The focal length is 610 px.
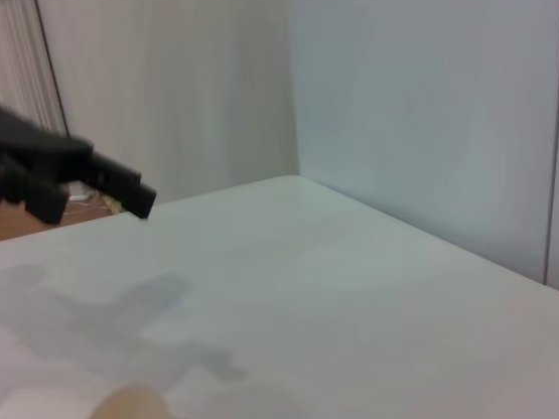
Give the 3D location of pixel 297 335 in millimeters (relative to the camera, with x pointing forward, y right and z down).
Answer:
(464, 14, 97)

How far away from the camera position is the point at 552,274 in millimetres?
517

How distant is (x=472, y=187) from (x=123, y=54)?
1.388 metres

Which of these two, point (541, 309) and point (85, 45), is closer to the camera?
point (541, 309)

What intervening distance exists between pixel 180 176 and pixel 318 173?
2.769ft

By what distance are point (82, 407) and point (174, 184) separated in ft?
4.157

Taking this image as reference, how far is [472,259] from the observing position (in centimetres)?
56.7

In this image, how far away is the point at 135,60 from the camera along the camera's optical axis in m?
1.661

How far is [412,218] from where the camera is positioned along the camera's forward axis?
656 millimetres

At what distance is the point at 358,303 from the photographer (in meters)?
0.503

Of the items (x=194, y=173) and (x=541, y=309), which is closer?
(x=541, y=309)

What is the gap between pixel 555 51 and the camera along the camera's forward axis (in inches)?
18.29

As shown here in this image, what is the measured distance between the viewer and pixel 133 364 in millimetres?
443

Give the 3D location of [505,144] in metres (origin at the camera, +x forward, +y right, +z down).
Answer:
(0.526, 0.193, -0.055)

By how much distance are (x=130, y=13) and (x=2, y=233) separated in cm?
97.5

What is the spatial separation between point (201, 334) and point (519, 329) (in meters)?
0.239

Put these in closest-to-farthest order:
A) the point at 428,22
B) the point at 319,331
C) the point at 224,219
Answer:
the point at 319,331 → the point at 428,22 → the point at 224,219

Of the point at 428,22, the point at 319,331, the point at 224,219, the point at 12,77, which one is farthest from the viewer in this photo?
the point at 12,77

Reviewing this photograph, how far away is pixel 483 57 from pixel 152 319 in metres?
0.354

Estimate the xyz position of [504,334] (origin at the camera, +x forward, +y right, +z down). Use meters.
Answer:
(0.449, 0.165, 0.092)

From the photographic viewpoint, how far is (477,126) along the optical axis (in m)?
0.547

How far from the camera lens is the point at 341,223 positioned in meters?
0.670

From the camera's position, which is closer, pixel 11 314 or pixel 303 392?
pixel 303 392
